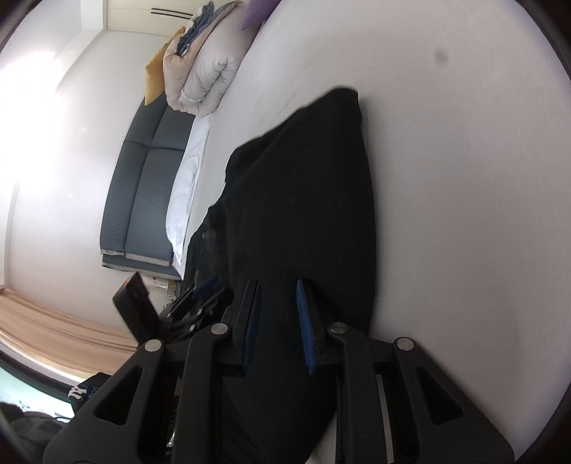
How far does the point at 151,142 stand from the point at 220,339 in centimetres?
222.8

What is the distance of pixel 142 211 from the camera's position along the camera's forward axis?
175.3 cm

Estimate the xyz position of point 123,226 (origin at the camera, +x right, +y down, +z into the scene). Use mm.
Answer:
(-1499, -72, 1680)

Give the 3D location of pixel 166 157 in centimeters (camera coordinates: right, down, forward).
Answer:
(-110.4, -72.9, 179.0)

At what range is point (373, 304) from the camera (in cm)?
9.5

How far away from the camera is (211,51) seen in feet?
2.847

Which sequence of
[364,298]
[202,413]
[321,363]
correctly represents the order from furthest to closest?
[364,298] > [321,363] > [202,413]

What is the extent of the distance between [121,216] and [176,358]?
85.99 inches

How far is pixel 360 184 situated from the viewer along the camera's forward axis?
108mm

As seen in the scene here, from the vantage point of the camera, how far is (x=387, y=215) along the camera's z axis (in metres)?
0.099

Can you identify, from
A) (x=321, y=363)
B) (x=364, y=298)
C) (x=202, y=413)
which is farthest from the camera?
(x=364, y=298)

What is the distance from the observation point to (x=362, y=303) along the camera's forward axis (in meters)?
0.095

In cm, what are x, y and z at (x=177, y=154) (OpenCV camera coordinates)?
(-100.4, -76.4, 183.0)

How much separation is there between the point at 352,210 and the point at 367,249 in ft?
0.068

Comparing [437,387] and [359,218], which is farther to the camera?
[359,218]

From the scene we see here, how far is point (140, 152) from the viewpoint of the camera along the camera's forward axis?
1.658m

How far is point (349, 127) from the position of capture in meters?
0.116

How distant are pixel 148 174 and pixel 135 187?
0.181 meters

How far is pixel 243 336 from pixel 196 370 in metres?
0.025

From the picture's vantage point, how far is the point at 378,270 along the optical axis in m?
0.097

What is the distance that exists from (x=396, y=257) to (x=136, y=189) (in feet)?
7.187

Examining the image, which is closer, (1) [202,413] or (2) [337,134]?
(1) [202,413]
